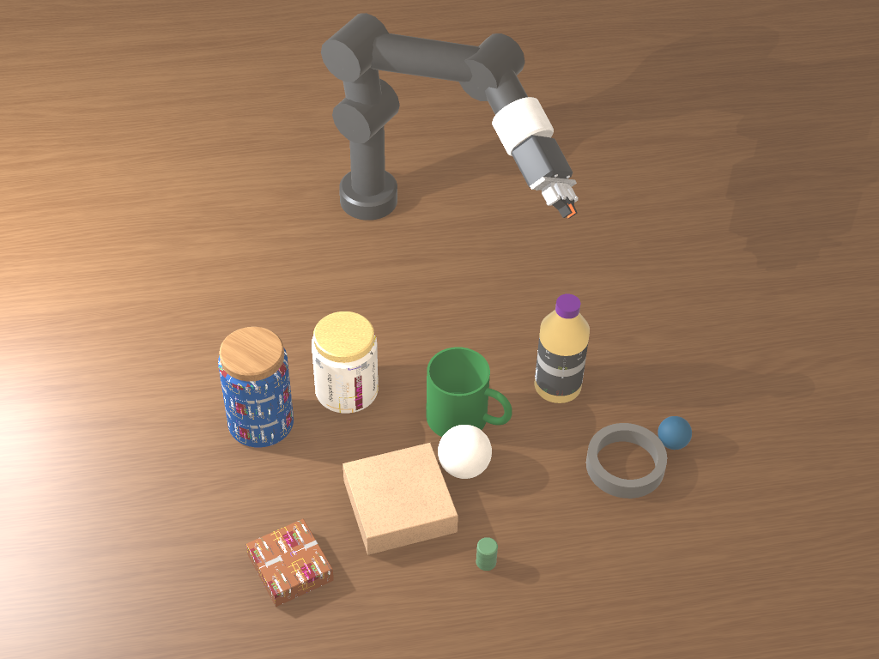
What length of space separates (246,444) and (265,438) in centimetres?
2.8

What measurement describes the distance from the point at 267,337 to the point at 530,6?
964mm

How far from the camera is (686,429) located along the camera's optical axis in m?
1.764

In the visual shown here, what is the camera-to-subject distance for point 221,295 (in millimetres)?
1952

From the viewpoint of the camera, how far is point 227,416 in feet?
5.802

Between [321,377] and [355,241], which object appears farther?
[355,241]

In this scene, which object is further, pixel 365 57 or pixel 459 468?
pixel 365 57

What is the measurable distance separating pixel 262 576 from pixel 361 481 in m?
0.166

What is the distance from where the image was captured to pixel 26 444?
1.779 m

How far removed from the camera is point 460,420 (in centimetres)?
176.3

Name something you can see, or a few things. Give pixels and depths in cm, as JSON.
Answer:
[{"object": "ball", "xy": [675, 432], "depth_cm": 176.1}]

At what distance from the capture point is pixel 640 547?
169.5 centimetres

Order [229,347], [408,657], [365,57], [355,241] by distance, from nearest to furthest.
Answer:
[408,657] < [229,347] < [365,57] < [355,241]

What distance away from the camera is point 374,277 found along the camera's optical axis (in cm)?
197.9

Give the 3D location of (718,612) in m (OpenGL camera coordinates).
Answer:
(0.324, -0.329, -1.638)

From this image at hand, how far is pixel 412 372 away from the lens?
6.124 ft

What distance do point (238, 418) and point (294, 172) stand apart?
51.6cm

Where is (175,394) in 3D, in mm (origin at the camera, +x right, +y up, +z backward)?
(-345, -85, -1836)
